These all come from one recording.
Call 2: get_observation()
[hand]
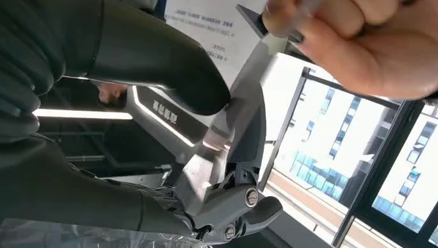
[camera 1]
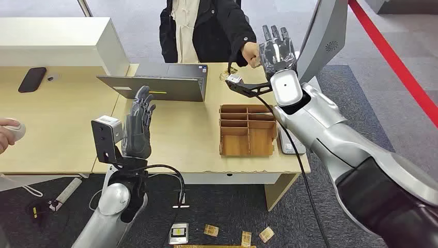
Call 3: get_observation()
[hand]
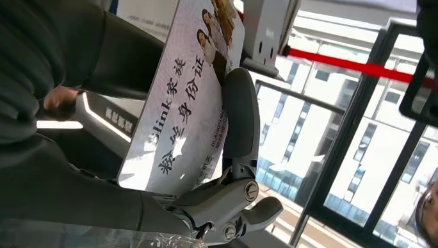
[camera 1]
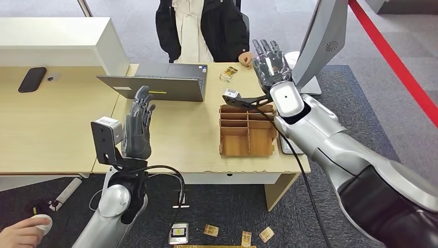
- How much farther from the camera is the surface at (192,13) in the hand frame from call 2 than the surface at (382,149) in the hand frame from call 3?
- 0.97 meters
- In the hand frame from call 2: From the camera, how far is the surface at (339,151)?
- Approximately 3.88 meters
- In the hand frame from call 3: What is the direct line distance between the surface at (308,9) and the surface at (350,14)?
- Approximately 0.56 meters
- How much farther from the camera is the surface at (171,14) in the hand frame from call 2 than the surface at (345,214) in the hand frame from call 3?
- 1.22 meters
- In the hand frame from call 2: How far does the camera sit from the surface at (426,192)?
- Approximately 3.03 meters
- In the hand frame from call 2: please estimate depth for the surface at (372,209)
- Approximately 3.37 meters
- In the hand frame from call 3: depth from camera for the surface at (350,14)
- Approximately 3.40 meters
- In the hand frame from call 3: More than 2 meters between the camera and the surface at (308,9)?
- Yes
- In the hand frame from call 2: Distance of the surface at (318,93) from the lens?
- Approximately 4.14 meters
